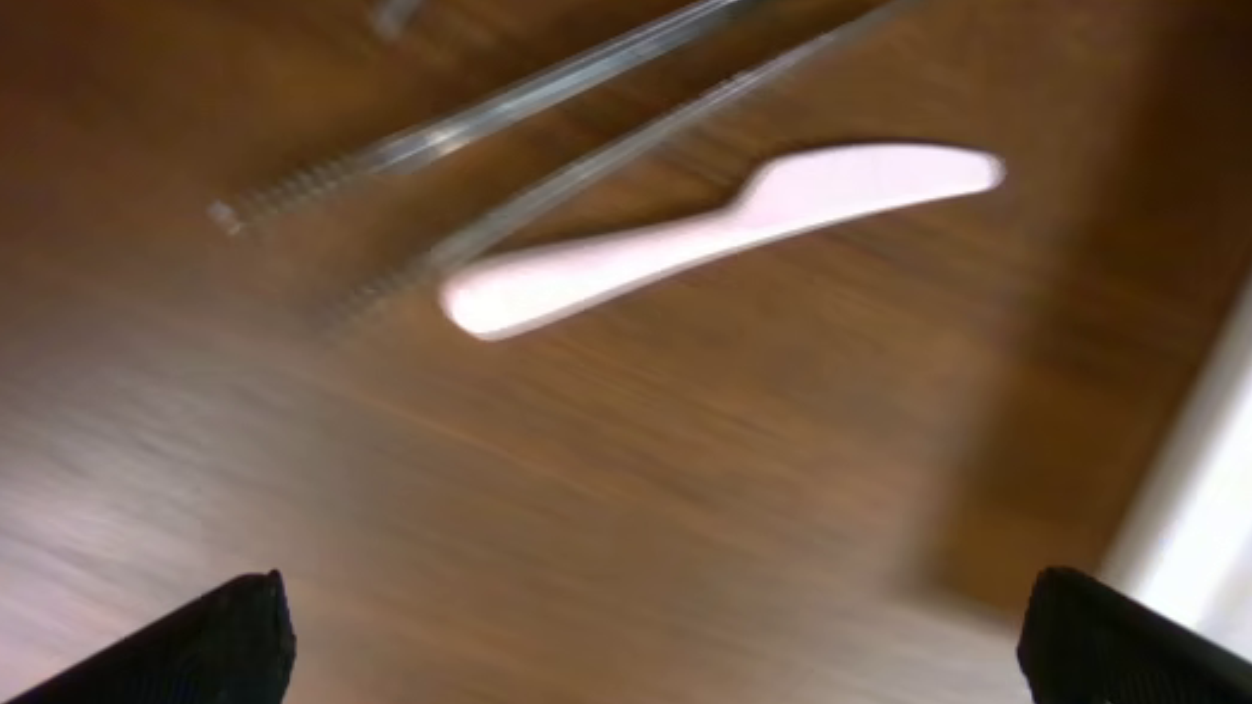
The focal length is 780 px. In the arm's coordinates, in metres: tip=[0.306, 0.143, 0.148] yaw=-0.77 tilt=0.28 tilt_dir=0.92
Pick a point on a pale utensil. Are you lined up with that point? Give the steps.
Pale utensil: pixel (525, 288)
Going straight down, the gripper lands at: (678, 358)
Gap right in the image ≈ -0.049 m
Gap up in the image ≈ 0.022 m
Image right, in the arm's axes = (cos(yaw), sin(yaw)) = (cos(-0.77), sin(-0.77)) = (0.718, -0.696)
Image up, in the arm's axes = (-sin(yaw), cos(yaw)) = (0.696, 0.718)
Move = gap right · image right + gap up · image up = -0.049 · (0.718, -0.696) + 0.022 · (0.696, 0.718) = (-0.020, 0.050) m
Target = tip + move = (0.306, 0.143) + (-0.020, 0.050) = (0.286, 0.193) m
Distance to move = √((-0.020)² + 0.050²) = 0.054 m
Lined up (within 0.02 m)? 0.054 ≥ 0.02, so no
